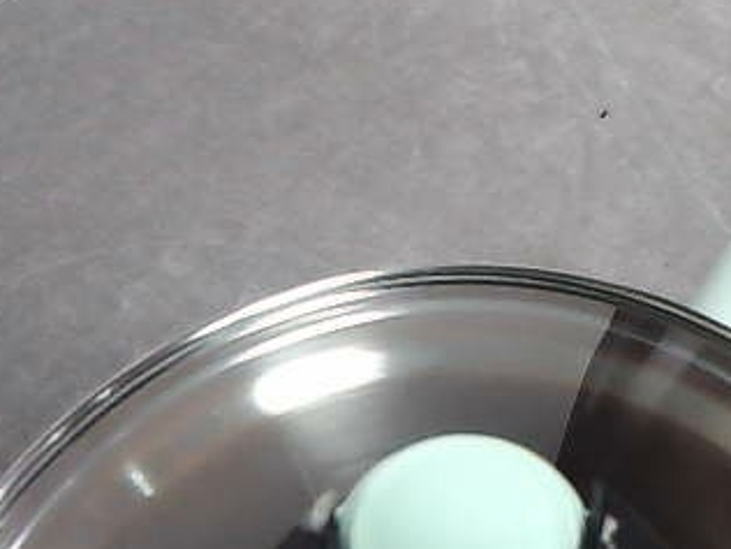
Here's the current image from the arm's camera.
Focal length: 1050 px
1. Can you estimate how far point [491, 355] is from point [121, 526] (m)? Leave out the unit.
0.070
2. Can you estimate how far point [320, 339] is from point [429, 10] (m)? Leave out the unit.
0.342
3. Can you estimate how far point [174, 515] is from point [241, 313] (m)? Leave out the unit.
0.037
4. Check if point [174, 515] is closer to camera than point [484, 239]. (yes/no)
yes
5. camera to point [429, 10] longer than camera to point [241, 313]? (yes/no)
yes
